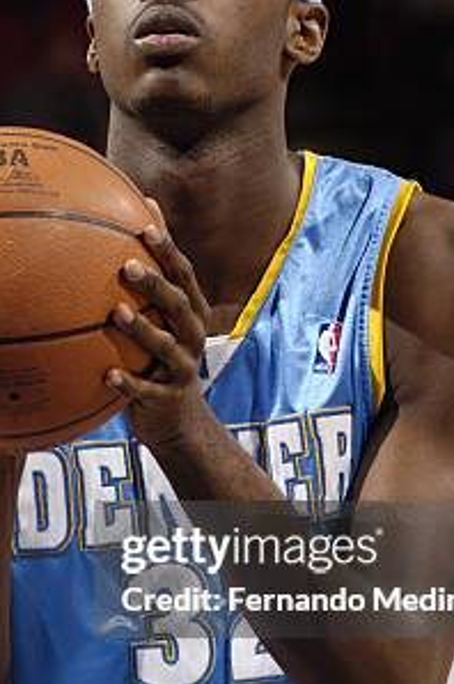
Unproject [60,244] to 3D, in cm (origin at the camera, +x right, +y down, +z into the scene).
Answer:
(-18, -10, 474)

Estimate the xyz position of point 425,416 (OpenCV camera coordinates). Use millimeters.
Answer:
(250, 94, 5638)

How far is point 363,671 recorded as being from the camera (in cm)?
509

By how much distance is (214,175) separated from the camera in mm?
5925

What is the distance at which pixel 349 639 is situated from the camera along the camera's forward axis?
5064 millimetres

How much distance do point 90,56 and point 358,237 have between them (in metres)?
0.52

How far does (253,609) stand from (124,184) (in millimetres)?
496

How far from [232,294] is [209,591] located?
19.1 inches

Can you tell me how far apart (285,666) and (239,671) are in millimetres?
524

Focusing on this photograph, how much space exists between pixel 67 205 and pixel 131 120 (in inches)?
41.5

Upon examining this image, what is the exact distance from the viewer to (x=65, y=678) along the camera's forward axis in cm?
570

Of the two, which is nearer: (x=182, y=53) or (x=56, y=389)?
(x=56, y=389)

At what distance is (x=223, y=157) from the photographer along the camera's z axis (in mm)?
5929

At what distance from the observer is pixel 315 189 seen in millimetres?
6243

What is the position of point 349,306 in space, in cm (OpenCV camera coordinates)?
(16, -5, 584)

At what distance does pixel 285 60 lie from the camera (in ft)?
20.2

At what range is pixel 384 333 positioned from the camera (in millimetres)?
5802

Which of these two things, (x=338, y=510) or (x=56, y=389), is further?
(x=338, y=510)

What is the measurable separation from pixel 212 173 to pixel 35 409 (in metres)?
1.24

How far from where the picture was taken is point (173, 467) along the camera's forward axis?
484 cm
